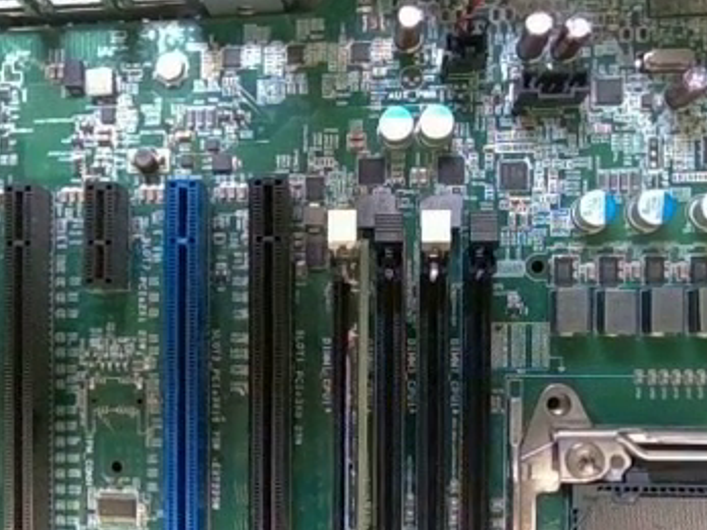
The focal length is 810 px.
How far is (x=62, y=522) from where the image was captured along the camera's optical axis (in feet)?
0.631

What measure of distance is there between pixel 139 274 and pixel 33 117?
0.049m

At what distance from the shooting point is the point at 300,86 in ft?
0.663

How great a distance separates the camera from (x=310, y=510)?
0.623 feet

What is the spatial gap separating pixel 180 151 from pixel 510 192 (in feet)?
0.266

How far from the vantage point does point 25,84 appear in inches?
8.08

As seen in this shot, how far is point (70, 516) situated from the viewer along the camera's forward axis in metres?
0.193

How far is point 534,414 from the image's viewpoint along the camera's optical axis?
0.189 m

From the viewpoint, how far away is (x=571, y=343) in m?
0.192

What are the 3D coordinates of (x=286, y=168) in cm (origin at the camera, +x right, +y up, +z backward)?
(-1.7, 2.3, -20.0)

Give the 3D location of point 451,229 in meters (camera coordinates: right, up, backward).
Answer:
(0.023, 0.008, -0.192)

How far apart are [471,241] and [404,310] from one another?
0.025 metres

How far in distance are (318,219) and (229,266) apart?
0.025 m

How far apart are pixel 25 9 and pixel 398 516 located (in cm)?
15.5

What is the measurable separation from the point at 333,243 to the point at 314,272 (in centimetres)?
1.9

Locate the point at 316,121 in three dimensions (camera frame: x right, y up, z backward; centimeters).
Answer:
(-0.9, 3.5, -20.1)

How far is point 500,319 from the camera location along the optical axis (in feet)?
0.634

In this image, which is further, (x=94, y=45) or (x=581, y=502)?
(x=94, y=45)

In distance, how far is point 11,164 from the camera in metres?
0.203
